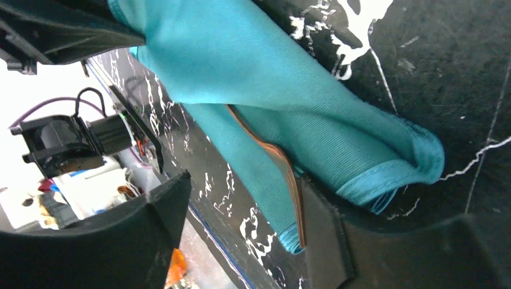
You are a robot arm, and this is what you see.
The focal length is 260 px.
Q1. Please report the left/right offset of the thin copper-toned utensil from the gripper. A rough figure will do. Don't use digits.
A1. Two centimetres to the right.

